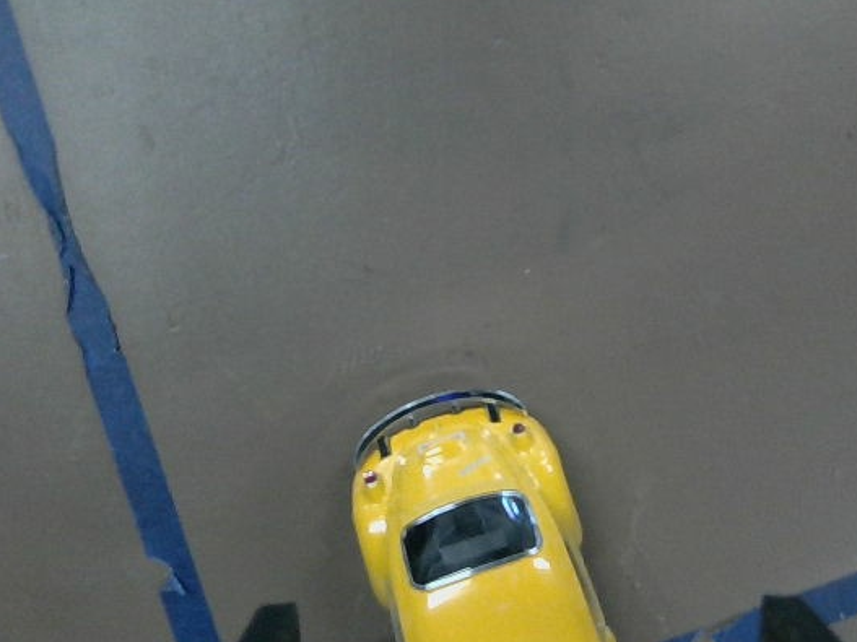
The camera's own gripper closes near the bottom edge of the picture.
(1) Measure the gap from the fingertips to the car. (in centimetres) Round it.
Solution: 3
